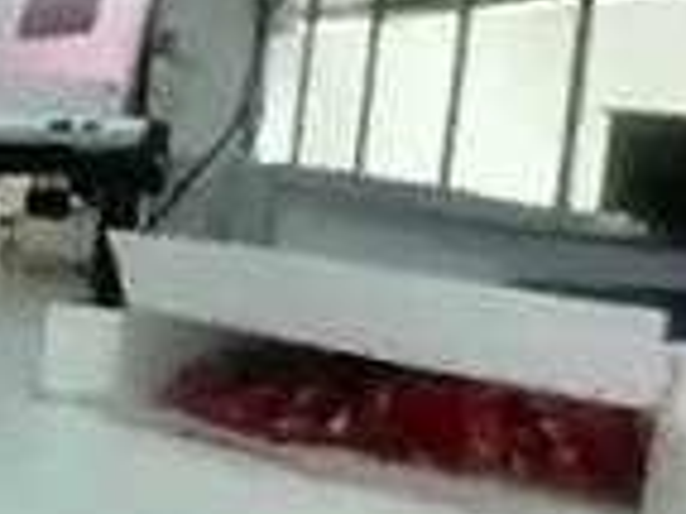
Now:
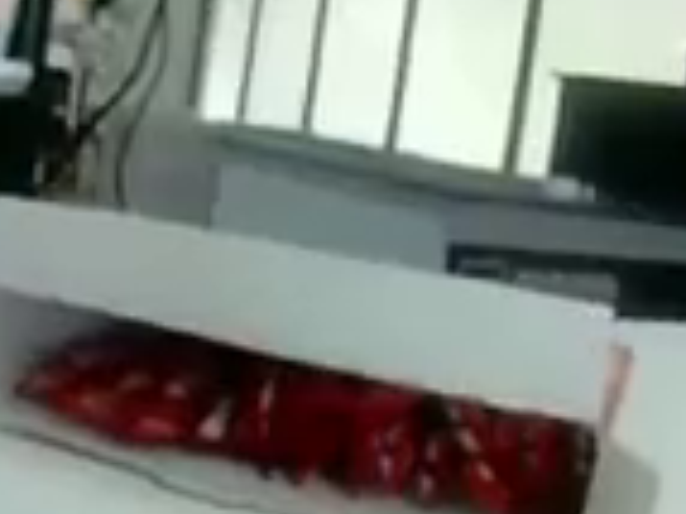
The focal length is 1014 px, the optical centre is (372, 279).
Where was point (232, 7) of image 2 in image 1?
[284, 50]
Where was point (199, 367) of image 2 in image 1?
[321, 375]
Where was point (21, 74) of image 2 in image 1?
[137, 128]
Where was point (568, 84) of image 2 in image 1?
[616, 119]
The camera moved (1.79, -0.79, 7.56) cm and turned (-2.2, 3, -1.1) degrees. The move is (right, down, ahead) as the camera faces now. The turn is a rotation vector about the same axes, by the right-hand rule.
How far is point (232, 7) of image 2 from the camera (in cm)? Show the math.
In image 1: (284, 50)
Lens distortion: too large to triangulate
Depth ≈ 531.4 cm
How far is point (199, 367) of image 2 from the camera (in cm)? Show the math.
In image 1: (321, 375)
Lens distortion: small
Corrected for the turn = (321, 375) rotated by (2.2, -3, 1.1) degrees = (266, 335)
Shift in x = 266 − 199 = 67 px
Pixels from centre = 266 − 372 = -106 px
Depth = (focal length × move right − pixels from centre × move ahead) ÷ shift = (1014 × 1.79 − (-106) × 7.56) ÷ 67 = (1815.06 − (-801.36)) ÷ 67 = 2616.42 ÷ 67 = 39.1 cm
